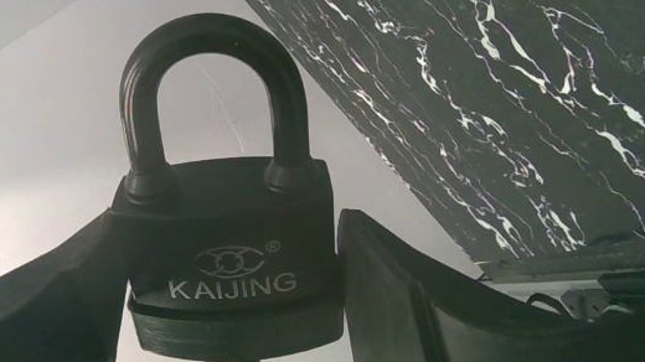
[request] Someone sees this photo directly on a screen. Which half, right or left, should they look at to find the padlock?
1: left 2: right
[reply] 1
[request] Which direction of camera yaw, left or right, would bring the padlock closer to the middle of the image?
1: right 2: left
[reply] 2
